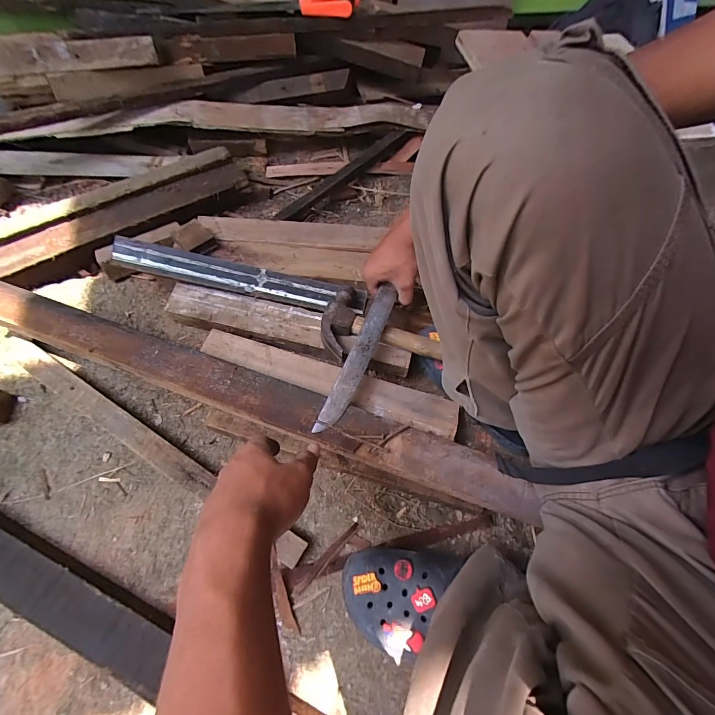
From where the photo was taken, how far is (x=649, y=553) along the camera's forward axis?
0.241 metres

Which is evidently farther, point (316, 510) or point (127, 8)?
point (127, 8)

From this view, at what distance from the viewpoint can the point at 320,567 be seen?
1.482ft

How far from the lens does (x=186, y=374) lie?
18.46 inches

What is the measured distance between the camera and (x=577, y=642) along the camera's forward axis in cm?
15.2

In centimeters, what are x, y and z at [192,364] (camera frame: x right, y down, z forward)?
(-22.0, 0.9, 47.3)

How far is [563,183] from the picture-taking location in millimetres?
157

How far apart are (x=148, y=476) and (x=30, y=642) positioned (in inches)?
7.82

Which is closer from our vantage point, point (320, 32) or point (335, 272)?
point (335, 272)

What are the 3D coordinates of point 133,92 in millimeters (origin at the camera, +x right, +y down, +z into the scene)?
(-422, -499, 668)

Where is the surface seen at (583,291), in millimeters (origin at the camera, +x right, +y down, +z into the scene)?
(120, -35, 189)

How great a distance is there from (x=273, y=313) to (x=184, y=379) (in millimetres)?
171

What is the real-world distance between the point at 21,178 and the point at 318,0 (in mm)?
673

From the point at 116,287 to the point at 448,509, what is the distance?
650 millimetres

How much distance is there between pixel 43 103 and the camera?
0.636 meters

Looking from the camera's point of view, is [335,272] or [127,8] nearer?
[335,272]

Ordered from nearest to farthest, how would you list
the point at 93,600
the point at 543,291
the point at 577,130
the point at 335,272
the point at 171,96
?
the point at 577,130, the point at 543,291, the point at 93,600, the point at 335,272, the point at 171,96

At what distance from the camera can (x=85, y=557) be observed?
439mm

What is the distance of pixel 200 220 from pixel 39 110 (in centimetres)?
33.3

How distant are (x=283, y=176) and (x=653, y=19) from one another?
0.840m

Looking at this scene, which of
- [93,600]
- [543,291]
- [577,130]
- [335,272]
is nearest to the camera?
[577,130]

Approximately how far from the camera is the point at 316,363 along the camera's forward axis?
533 millimetres

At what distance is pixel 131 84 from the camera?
2.161 ft
